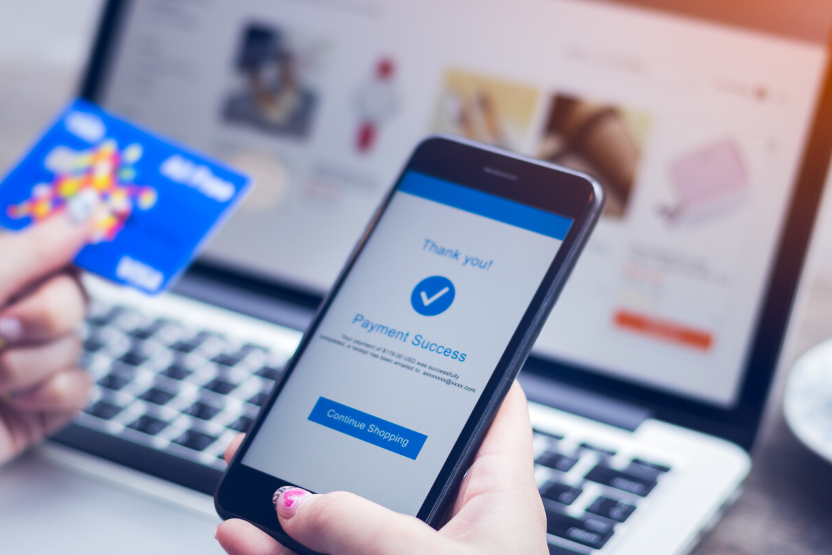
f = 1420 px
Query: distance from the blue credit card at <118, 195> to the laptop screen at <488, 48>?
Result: approx. 0.150 meters
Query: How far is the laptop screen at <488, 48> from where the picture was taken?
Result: approx. 0.534 meters
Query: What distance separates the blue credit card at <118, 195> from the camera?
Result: approx. 0.477 meters
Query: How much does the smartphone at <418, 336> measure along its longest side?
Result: approx. 0.131 meters
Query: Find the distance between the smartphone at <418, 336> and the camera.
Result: approx. 0.404 meters
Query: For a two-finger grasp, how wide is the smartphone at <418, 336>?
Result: approx. 0.057 meters
